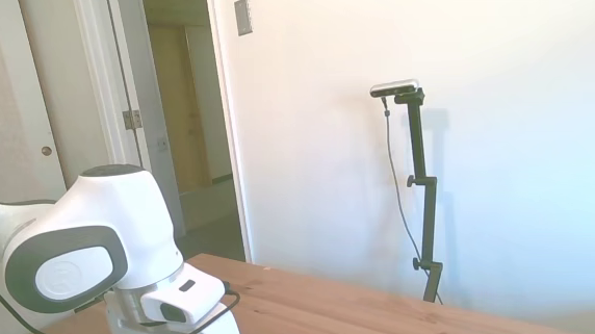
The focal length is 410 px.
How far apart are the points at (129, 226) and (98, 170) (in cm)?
7.0
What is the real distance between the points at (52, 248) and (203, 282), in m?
0.17
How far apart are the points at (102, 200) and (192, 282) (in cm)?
13.9
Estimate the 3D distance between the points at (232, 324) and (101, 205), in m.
0.20
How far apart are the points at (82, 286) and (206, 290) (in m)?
0.13
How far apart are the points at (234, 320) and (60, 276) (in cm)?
19.6
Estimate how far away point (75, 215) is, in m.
0.41
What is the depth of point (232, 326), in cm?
47.8
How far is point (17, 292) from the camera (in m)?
0.39
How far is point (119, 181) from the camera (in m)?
0.43
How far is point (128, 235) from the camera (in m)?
0.43
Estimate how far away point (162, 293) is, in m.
0.46
